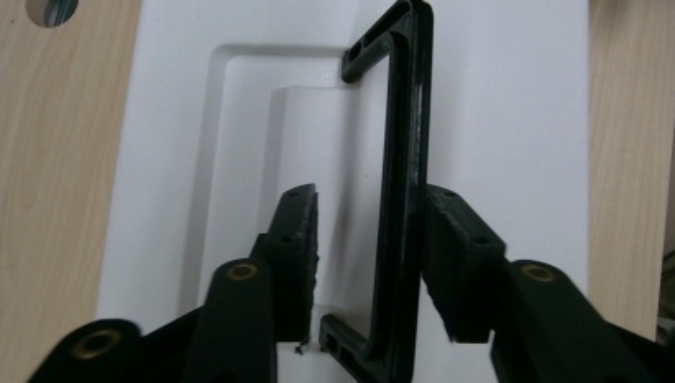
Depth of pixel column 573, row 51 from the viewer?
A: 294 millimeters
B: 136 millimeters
B: 136 millimeters
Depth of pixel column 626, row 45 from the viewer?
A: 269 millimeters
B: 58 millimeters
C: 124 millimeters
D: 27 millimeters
A: 269 millimeters
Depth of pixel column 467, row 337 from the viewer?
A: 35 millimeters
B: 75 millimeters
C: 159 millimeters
B: 75 millimeters
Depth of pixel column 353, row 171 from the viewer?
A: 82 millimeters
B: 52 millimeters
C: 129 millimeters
C: 129 millimeters
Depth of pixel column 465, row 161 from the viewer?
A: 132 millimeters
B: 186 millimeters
A: 132 millimeters
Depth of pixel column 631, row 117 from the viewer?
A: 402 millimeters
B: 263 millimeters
B: 263 millimeters
